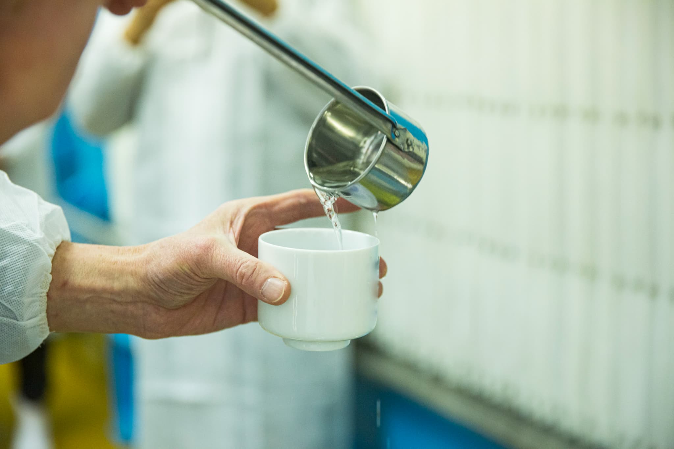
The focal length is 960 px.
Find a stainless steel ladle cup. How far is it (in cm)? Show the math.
Position in the image: (365, 155)
Edges: (309, 136), (422, 174)
Size in the image = √((422 − 309)² + (174 − 136)²) = 119 px
True size ≈ 7.9 cm
Depth = focal length × true size / size in the image = 960 × 7.9 / 119 = 63.7 cm
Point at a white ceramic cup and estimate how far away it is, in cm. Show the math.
Position in the image: (322, 287)
Edges: (318, 228), (326, 349)
Size in the image = √((326 − 318)² + (349 − 228)²) = 121 px
True size ≈ 7.9 cm
Depth = focal length × true size / size in the image = 960 × 7.9 / 121 = 62.7 cm
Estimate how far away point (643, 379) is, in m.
0.914
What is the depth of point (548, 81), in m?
0.967
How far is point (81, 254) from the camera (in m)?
0.693
